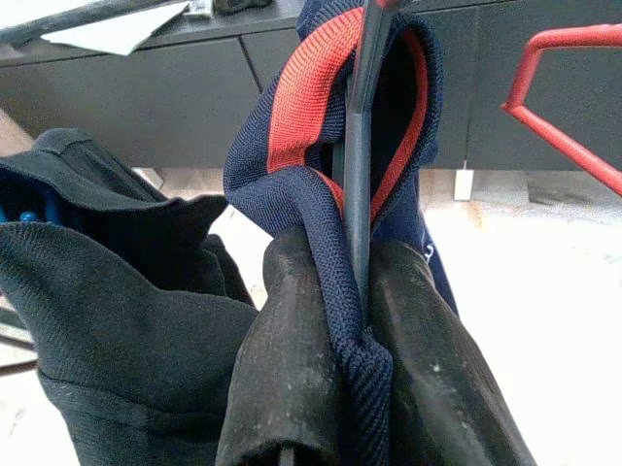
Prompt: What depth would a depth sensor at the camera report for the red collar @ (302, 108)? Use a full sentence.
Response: The distance from the camera to the red collar @ (302, 108) is 0.092m.

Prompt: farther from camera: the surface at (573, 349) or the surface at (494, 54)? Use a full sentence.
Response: Between the surface at (573, 349) and the surface at (494, 54), the greater distance from the camera belongs to the surface at (573, 349).

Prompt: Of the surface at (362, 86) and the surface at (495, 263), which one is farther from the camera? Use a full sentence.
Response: When the surface at (495, 263) and the surface at (362, 86) are compared by camera distance, the farther is the surface at (495, 263).

